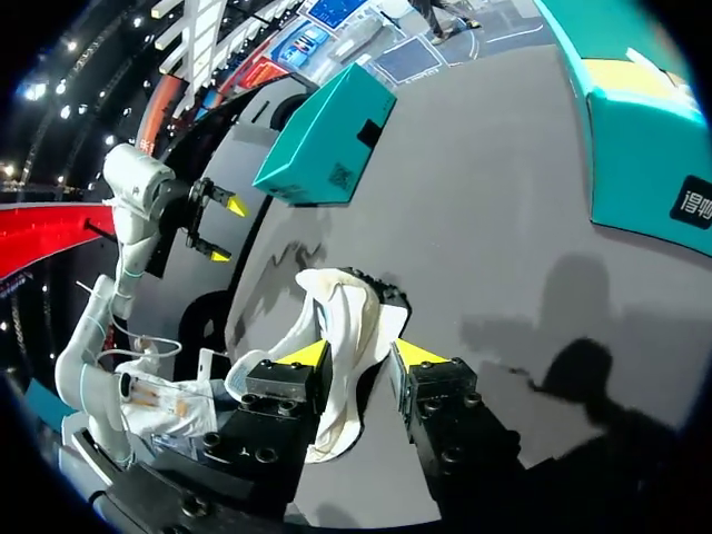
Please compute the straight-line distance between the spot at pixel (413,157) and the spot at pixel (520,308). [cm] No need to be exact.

28 cm

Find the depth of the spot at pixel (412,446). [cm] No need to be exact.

19 cm

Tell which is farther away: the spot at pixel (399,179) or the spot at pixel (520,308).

the spot at pixel (399,179)

